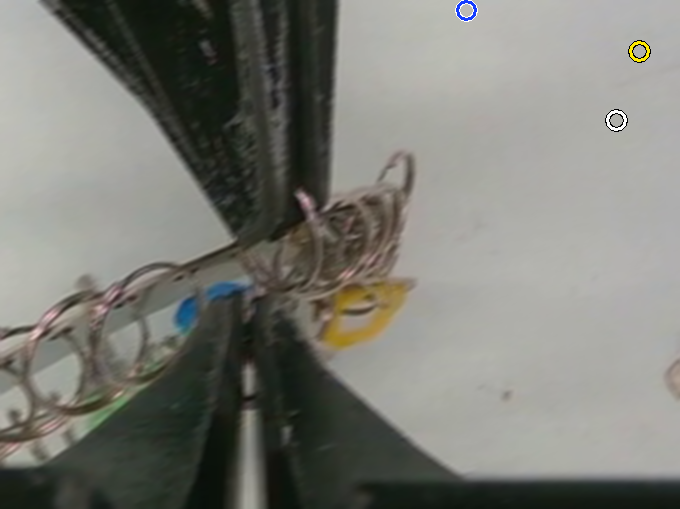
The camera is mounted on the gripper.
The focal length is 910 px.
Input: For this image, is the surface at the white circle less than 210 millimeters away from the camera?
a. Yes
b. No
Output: b
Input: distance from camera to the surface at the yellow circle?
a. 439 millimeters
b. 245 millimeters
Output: a
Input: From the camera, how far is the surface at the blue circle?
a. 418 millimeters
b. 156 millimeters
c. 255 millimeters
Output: a
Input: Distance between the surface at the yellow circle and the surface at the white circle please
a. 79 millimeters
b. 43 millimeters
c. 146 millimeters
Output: b
